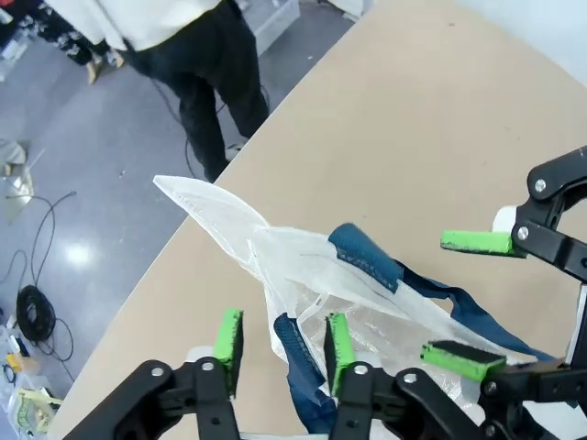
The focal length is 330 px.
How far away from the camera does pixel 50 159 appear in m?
1.714

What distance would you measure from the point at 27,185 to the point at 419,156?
2328 mm

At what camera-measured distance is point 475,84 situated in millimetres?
406

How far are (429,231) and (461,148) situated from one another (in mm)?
125

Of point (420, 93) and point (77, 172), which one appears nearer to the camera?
point (420, 93)

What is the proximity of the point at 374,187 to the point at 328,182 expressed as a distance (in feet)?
0.196

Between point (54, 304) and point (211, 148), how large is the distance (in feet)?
4.332

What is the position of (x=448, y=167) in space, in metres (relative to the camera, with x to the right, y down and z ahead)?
(0.214, -0.079, 0.399)

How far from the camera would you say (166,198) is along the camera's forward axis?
148.0 centimetres

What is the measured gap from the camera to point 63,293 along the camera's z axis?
151.7cm

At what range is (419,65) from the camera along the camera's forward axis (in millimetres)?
428

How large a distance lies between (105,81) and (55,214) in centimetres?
87.7

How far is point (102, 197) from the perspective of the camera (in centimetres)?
156.3

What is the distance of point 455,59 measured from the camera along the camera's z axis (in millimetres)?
418

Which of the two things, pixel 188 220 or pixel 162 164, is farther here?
pixel 162 164

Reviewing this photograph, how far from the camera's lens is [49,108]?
182.2 centimetres

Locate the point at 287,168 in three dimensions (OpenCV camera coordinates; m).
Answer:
(0.001, -0.079, 0.441)

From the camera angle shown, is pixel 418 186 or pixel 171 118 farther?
pixel 171 118

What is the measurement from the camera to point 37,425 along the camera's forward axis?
4.009 feet

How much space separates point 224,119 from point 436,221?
1.302 meters

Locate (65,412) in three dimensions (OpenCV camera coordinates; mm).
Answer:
(-410, 344, 450)
